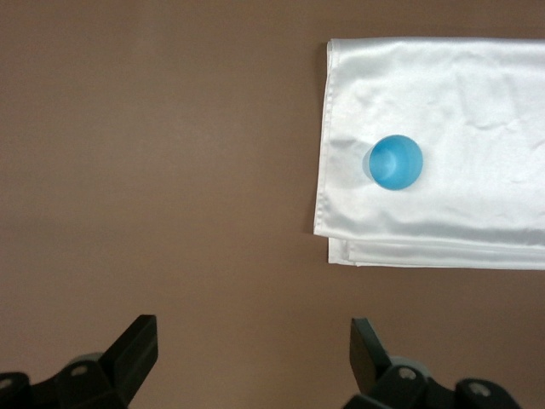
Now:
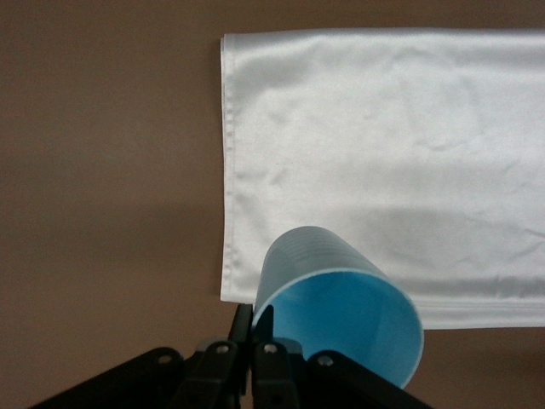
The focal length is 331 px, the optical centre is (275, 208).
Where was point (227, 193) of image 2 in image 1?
[323, 155]
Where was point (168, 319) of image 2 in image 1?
[270, 250]
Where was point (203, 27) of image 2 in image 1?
[314, 33]
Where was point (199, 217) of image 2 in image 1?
[300, 172]
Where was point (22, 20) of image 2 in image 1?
[186, 26]
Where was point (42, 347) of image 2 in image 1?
[174, 266]
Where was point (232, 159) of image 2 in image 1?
[328, 130]
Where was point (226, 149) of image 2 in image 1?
[325, 122]
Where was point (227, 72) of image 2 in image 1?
[333, 65]
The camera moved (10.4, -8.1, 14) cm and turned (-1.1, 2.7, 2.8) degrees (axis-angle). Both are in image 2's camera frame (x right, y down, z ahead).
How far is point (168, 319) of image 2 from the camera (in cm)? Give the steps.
Same point in image 1: (270, 250)
Lens distortion: small
With the camera's turn undone = (270, 250) rotated by (1.1, -2.7, -2.8) degrees = (256, 244)
Parallax in x = 256 - 168 = 88 px
Pixels from centre = 256 - 275 = -19 px
Depth = (focal length * move right - pixels from centre * move ahead) / parallax = (331 * 10.4 - (-19) * 14) / 88 = (3442.4 - (-266)) / 88 = 3708.4 / 88 = 42.1 cm
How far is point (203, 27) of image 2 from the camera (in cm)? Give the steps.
Same point in image 1: (314, 33)
Lens distortion: small
With the camera's turn undone = (314, 33) rotated by (1.1, -2.7, -2.8) degrees = (290, 24)
Parallax in x = 290 - 203 = 87 px
Pixels from centre = 290 - 275 = 15 px
Depth = (focal length * move right - pixels from centre * move ahead) / parallax = (331 * 10.4 - 15 * 14) / 87 = (3442.4 - 210) / 87 = 3232.4 / 87 = 37.2 cm
